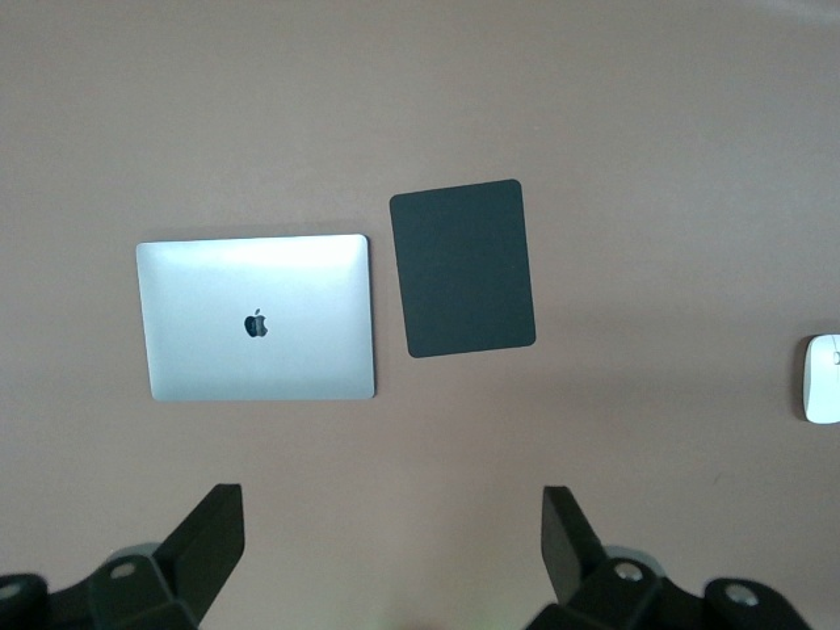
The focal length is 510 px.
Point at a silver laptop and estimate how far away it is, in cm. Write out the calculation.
Pixel: (252, 318)
Endpoints: (143, 324), (370, 316)
Size in the image = √((370 − 143)² + (324 − 316)²) = 227 px
Real size ≈ 30.6 cm
Distance from the camera = focal length × real size / size in the image = 510 × 30.6 / 227 = 68.7 cm
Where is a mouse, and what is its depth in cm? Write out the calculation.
Pixel: (820, 383)
Endpoints: (821, 335), (821, 423)
Size in the image = 423 − 335 = 88 px
Real size ≈ 11.3 cm
Distance from the camera = focal length × real size / size in the image = 510 × 11.3 / 88 = 65.5 cm
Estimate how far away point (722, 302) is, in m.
0.630
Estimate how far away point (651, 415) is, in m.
0.654
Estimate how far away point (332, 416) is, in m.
0.677
